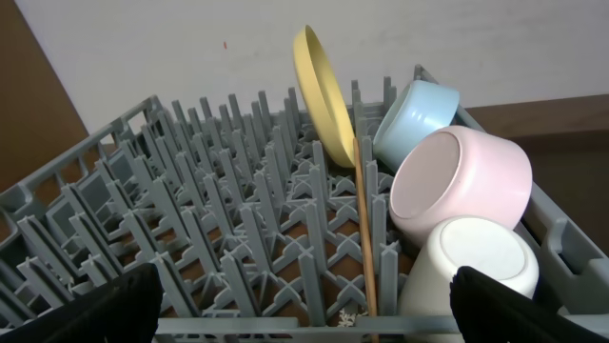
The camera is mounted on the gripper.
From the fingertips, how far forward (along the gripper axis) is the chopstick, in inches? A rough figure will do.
7 in.
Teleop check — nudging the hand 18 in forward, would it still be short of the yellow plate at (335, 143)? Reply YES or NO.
NO.
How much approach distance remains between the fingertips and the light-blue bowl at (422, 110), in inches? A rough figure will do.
10 in.
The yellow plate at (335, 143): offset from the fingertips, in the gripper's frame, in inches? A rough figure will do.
Right 1 in, then down 2 in, then forward 10 in.
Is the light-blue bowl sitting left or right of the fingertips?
Right.
